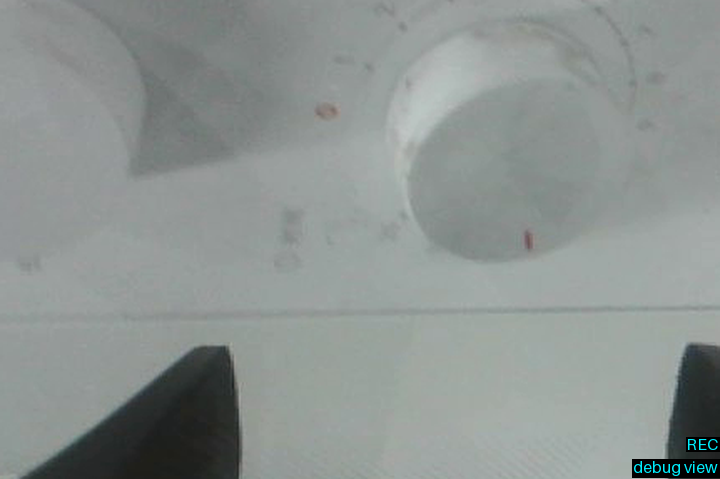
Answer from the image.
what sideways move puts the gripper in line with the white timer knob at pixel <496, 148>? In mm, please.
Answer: 7 mm to the right
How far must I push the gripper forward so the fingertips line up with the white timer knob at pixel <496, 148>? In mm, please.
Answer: 17 mm
